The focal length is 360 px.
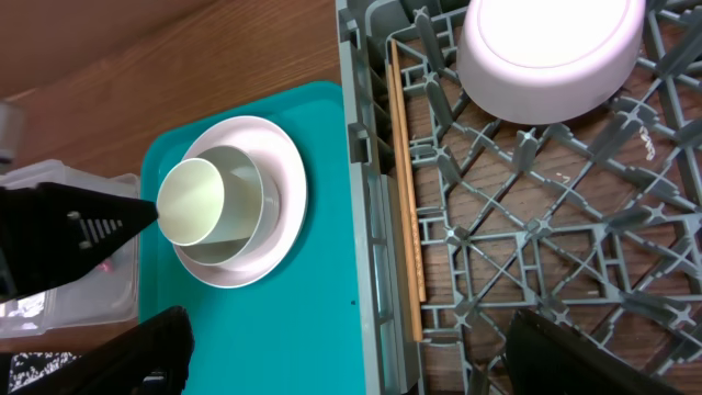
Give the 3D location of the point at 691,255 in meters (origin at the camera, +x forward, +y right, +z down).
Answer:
(0.225, 0.219, 0.038)

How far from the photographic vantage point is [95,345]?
1.527 ft

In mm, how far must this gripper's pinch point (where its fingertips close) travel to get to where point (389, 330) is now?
170

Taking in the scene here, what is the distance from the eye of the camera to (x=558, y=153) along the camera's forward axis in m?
0.283

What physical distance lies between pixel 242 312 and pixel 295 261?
8.3cm

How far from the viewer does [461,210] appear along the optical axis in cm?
30.2

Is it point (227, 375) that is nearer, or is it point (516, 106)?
point (516, 106)

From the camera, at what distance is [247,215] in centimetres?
33.0

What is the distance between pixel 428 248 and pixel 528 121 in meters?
0.128

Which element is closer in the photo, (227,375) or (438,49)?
(438,49)

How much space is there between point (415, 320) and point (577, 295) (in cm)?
12.0

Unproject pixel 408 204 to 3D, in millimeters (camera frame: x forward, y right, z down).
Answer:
(299, 51, 7)

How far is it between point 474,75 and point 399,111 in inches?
3.30

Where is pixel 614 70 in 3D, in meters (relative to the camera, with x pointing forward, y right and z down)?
(0.212, 0.161, -0.075)

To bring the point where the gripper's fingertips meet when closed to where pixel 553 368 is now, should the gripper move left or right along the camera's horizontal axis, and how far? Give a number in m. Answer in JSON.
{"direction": "right", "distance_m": 0.044}

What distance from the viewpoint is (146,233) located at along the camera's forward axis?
1.447ft

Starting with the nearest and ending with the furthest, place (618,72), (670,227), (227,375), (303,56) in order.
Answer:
(618,72)
(670,227)
(227,375)
(303,56)

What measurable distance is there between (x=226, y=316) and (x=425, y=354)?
0.709 ft

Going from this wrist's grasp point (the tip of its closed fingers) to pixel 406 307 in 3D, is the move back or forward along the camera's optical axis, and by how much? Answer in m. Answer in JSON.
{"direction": "forward", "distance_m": 0.179}

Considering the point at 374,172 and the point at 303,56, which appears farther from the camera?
the point at 303,56

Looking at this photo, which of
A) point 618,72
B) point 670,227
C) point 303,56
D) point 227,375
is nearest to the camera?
point 618,72

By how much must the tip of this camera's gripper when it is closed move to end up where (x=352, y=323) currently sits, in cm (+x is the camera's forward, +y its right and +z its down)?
(23.5, 0.5, 8.3)

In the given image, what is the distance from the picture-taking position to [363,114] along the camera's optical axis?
0.905 ft

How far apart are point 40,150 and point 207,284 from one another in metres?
0.451

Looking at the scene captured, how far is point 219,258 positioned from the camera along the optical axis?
34.1 cm

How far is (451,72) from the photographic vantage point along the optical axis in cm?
31.6

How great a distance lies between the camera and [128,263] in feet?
1.495
